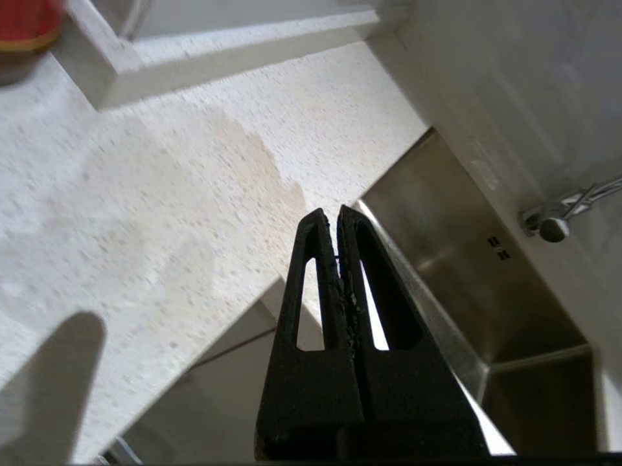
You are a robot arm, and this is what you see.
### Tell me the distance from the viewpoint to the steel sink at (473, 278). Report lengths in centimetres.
About 80.3 cm.

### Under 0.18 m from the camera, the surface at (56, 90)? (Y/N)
N.

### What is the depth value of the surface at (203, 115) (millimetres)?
About 385 mm.

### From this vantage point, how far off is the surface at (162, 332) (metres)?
About 0.271 m.

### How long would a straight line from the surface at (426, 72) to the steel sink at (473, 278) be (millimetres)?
About 393 mm.

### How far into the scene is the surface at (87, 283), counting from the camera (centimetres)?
About 25.0 cm.

